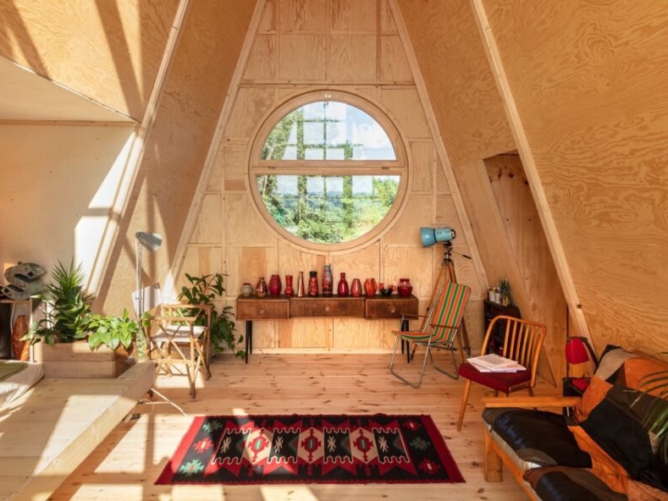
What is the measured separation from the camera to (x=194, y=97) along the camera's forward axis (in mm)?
3871

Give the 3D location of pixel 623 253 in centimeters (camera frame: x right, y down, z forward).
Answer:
(167, 2, 231)

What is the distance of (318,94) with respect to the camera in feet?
16.0

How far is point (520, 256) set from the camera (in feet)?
13.5

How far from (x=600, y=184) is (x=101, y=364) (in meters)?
3.52

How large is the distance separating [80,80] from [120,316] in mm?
2249

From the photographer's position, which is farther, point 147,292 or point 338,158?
point 338,158

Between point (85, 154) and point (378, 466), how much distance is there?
325cm

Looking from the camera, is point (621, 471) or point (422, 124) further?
point (422, 124)

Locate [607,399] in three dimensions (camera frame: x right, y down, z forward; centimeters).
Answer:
(154, 84, 226)

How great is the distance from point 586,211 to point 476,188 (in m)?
1.91

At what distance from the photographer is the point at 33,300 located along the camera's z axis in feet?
10.2

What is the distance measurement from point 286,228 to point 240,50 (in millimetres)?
2203

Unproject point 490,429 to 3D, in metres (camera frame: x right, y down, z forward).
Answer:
(0.98, 1.12, 2.50)

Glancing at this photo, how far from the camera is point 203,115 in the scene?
425 cm

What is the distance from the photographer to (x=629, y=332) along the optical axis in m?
2.58

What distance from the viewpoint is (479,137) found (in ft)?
12.5

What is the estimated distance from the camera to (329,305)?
4.62 metres

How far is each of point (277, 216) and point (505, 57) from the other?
311 cm

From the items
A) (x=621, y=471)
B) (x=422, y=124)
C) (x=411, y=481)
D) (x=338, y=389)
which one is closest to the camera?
(x=621, y=471)

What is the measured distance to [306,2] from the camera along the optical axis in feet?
15.7

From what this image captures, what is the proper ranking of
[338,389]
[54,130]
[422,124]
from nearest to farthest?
[54,130] → [338,389] → [422,124]

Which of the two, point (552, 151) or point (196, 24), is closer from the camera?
point (552, 151)
